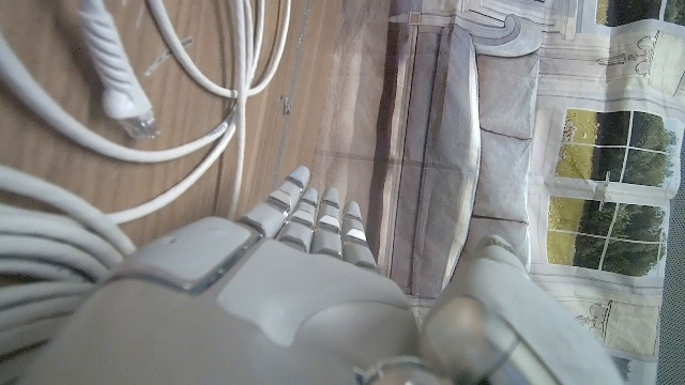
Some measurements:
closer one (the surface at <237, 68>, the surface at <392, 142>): surface at <237, 68>
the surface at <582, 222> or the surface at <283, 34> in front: surface at <283, 34>
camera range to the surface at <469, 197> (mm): 542
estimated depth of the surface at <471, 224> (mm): 548
